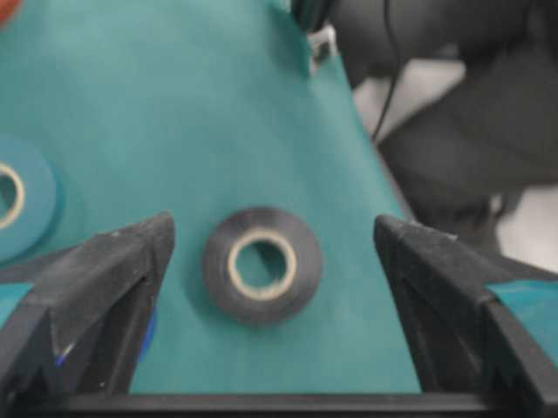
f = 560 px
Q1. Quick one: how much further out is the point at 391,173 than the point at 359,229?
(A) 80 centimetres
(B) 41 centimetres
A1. (B) 41 centimetres

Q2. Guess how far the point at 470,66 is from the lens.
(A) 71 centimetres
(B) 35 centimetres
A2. (A) 71 centimetres

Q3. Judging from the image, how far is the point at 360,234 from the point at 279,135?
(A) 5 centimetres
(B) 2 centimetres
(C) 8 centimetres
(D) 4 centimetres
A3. (C) 8 centimetres

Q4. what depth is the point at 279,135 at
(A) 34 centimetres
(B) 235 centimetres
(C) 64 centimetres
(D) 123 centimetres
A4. (A) 34 centimetres

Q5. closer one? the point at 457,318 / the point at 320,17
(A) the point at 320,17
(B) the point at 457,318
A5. (B) the point at 457,318

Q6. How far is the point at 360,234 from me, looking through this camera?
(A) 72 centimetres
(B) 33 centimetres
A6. (B) 33 centimetres

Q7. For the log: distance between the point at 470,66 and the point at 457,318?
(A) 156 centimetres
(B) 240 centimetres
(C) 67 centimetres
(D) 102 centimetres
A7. (C) 67 centimetres

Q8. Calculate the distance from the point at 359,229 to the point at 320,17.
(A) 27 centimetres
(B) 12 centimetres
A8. (B) 12 centimetres

